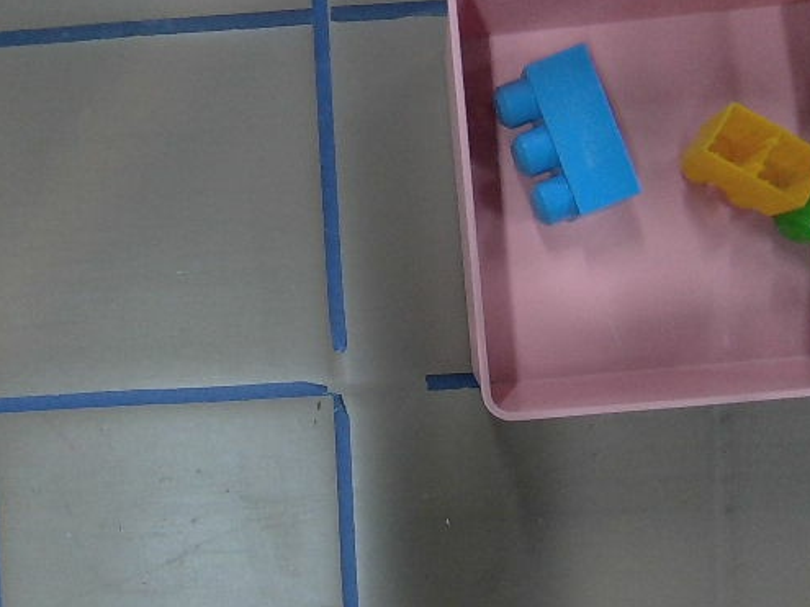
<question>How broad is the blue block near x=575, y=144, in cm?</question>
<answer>5.9cm</answer>
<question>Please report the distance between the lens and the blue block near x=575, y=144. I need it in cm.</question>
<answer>44.7cm</answer>
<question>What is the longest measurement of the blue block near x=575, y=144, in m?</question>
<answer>0.093m</answer>
